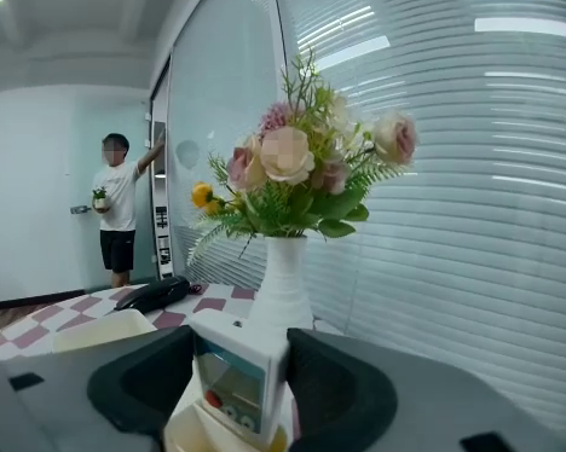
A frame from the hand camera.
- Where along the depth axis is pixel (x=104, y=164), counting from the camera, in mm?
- Approx. 1311 mm.
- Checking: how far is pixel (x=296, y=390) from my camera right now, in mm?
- Approx. 70 mm.
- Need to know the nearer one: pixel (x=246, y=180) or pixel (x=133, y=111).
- Pixel (x=246, y=180).
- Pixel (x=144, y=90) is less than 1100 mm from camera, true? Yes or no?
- No.
